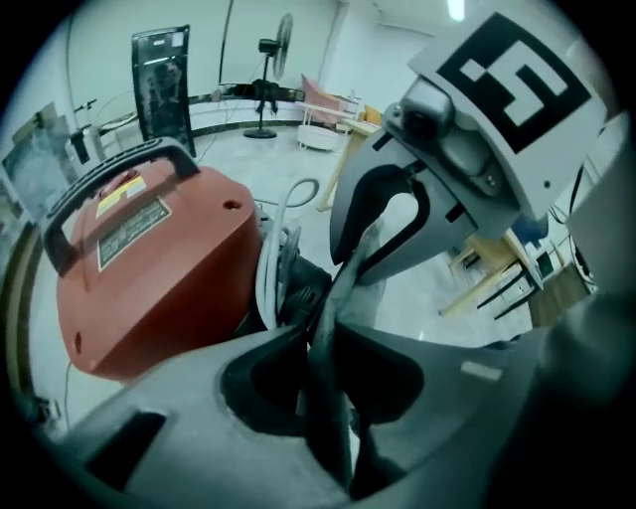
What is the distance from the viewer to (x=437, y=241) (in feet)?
0.271

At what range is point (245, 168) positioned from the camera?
96.2cm

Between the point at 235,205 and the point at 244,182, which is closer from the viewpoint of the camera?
the point at 235,205

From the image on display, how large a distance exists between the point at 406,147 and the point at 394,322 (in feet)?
2.088

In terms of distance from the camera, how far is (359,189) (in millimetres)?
112

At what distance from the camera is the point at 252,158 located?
3.550 feet

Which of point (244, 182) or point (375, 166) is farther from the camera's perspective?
point (244, 182)

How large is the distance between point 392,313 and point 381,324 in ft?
0.251

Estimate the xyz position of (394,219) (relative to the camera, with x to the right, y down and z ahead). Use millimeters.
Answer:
(533, -219, 974)

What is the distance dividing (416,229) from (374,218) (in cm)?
6.0

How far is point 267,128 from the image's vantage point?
5.917 feet

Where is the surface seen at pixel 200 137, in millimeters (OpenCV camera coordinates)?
(-1436, -1379, 1284)

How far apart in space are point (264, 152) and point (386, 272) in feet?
5.006

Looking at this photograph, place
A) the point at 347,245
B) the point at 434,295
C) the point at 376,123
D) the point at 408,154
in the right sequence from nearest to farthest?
the point at 408,154 → the point at 347,245 → the point at 434,295 → the point at 376,123

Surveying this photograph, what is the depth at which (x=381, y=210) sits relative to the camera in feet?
0.496

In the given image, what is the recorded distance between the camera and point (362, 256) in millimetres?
131

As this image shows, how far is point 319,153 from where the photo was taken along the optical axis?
4.738 ft
